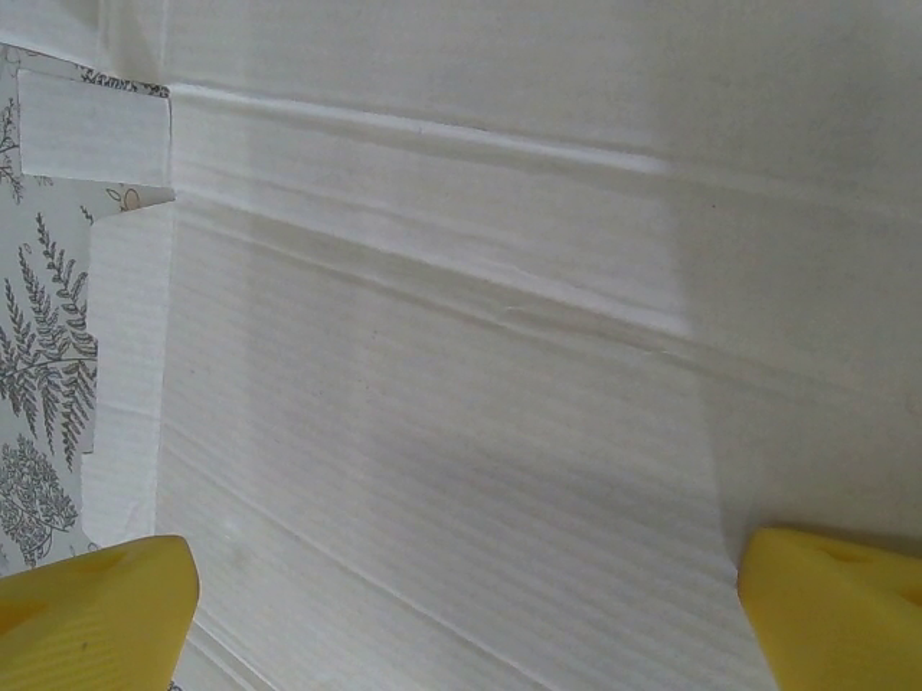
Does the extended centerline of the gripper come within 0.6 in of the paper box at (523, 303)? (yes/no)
No.

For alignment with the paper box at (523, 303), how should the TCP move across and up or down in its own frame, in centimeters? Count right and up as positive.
(1.0, 3.3)

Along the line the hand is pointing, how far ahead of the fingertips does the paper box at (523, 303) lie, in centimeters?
3.1

